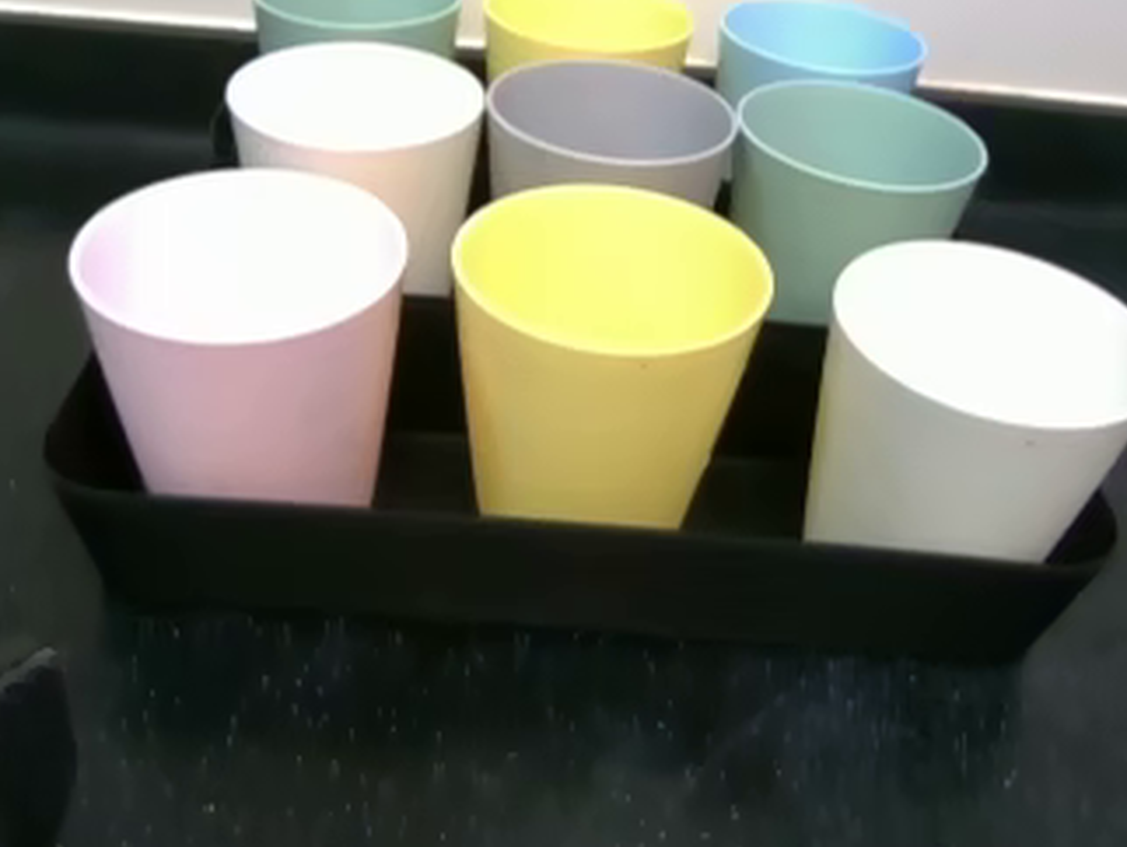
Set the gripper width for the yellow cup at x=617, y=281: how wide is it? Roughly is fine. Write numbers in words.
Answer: Sixty-five millimetres.
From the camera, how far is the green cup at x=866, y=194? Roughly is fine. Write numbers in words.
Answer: Three hundred nineteen millimetres.
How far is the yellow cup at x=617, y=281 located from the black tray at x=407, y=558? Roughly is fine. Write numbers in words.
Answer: Ninety-three millimetres.
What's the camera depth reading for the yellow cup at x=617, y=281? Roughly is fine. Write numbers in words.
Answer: Three hundred seven millimetres.
